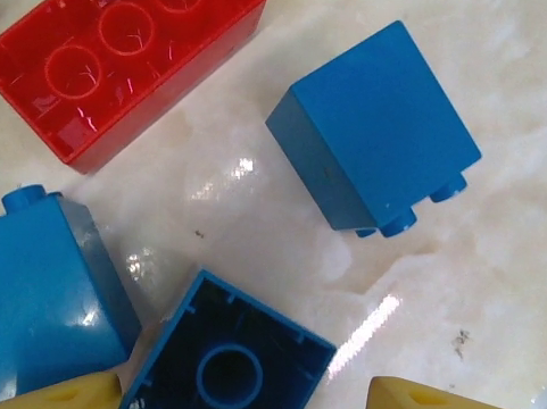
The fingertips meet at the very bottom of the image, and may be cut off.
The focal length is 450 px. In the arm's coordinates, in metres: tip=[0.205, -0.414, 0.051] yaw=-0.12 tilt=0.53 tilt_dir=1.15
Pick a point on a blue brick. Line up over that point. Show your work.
Blue brick: at (369, 128)
Where the gripper would land: (240, 388)
Error right in the image ≈ 0.028 m
Error up in the image ≈ 0.059 m
Image right, in the arm's axes = (cos(yaw), sin(yaw)) = (cos(-0.12), sin(-0.12)) = (0.993, -0.120)
Image up, in the arm's axes = (-sin(yaw), cos(yaw)) = (0.120, 0.993)
Move = error right * image right + error up * image up = 0.028 * (0.993, -0.120) + 0.059 * (0.120, 0.993) = (0.035, 0.055) m
Goal = tip + move = (0.205, -0.414) + (0.035, 0.055) = (0.240, -0.359) m
Length of the move = sqrt(0.035^2 + 0.055^2) = 0.065 m
Lined up already (within 0.02 m)? 0.065 >= 0.02, so no
